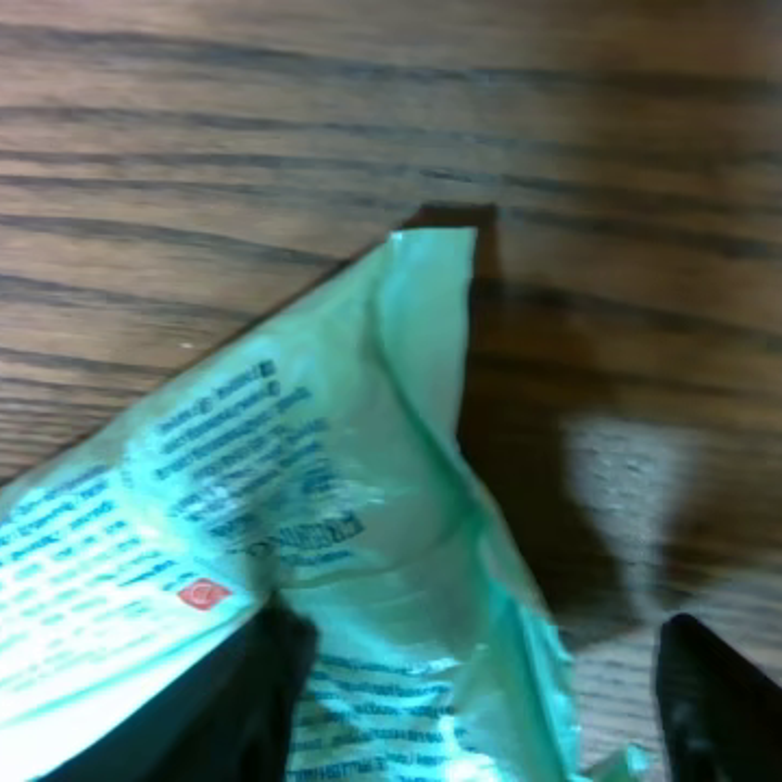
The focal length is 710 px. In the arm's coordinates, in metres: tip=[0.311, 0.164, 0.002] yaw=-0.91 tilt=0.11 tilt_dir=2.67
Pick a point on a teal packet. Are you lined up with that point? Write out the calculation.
Teal packet: pixel (18, 617)
Where the gripper would land: (481, 646)
Offset right in the picture ≈ -0.069 m
Offset up in the picture ≈ -0.003 m
Picture right, in the arm's axes = (cos(yaw), sin(yaw)) = (cos(-0.91), sin(-0.91)) = (0.614, -0.790)
Picture up, in the arm's axes = (-sin(yaw), cos(yaw)) = (0.790, 0.614)
Move = offset right × picture right + offset up × picture up = -0.069 × (0.614, -0.790) + (-0.003) × (0.790, 0.614) = (-0.045, 0.053) m
New position = tip + move = (0.311, 0.164) + (-0.045, 0.053) = (0.266, 0.217) m
Distance to move = √((-0.045)² + 0.053²) = 0.070 m
Lined up (within 0.02 m)? 0.070 ≥ 0.02, so no
